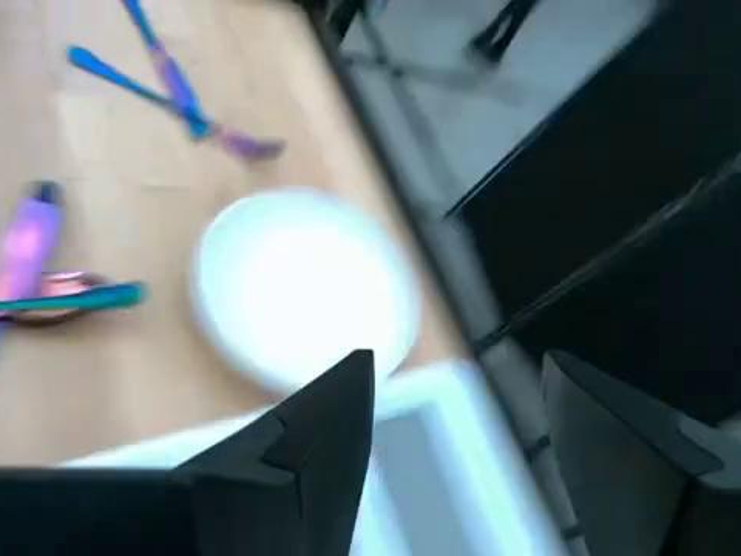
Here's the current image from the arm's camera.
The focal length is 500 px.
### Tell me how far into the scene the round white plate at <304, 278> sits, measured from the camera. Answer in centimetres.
44

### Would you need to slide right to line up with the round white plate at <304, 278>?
No.

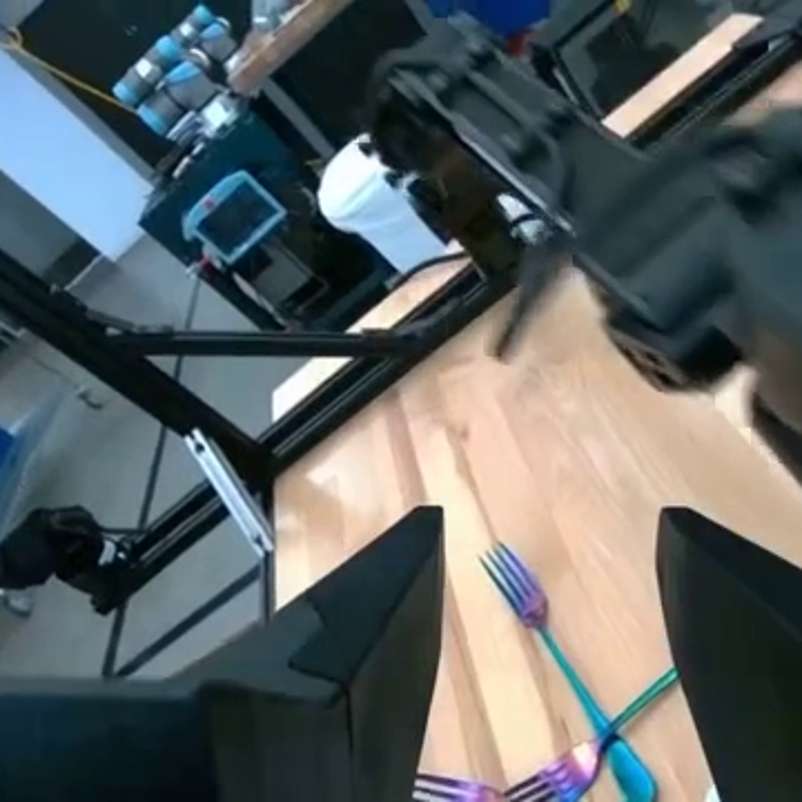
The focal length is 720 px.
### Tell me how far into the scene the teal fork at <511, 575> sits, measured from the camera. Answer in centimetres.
52

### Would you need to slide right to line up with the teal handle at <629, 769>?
Yes.

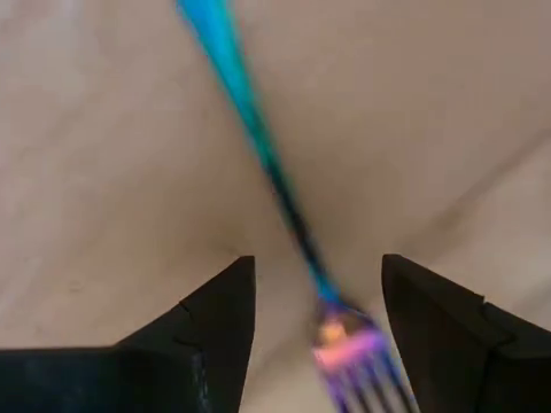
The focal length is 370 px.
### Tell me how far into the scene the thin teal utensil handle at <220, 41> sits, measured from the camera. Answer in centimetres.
10

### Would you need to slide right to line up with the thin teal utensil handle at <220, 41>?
No.

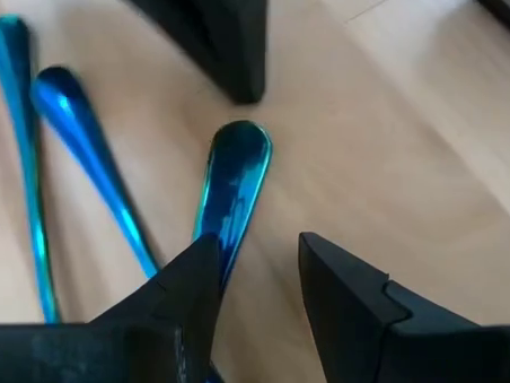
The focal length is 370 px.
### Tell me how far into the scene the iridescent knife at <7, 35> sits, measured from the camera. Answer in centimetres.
15

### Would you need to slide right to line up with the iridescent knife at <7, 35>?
No.

